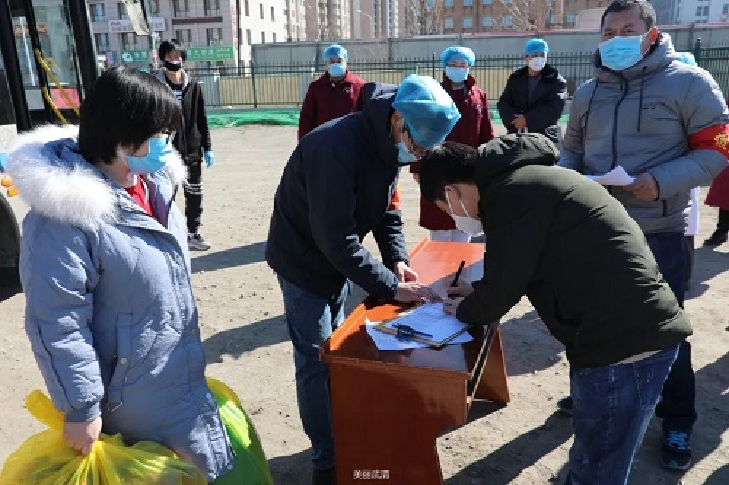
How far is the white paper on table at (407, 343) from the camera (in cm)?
205.1
